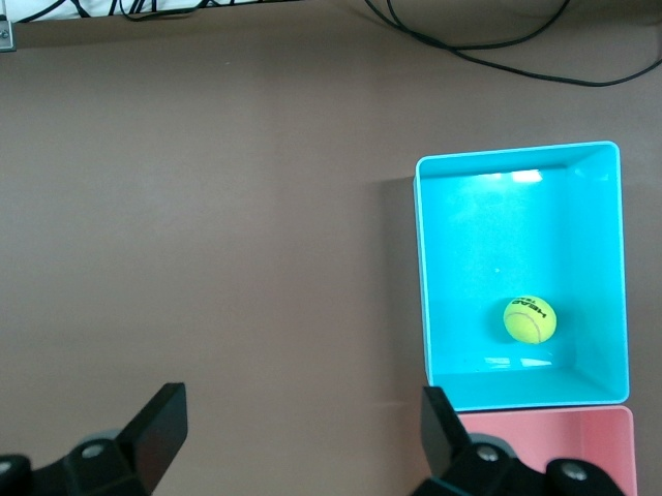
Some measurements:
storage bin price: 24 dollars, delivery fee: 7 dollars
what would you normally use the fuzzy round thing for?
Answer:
it's normally used for playing tennis.
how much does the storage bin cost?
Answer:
the storage bin costs 24 dollars.
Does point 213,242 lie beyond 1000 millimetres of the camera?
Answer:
No
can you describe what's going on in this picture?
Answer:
a bright blue bin with a yellow-green tennis ball inside sits on a plain brownish-grey surface, next to a pink bin that's partly cut off. black gripper parts show along the bottom edge, and some dark cables run across the top.
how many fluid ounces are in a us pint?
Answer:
16 fluid ounces
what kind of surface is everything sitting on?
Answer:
it's a plain, smooth brownish-grey surface.
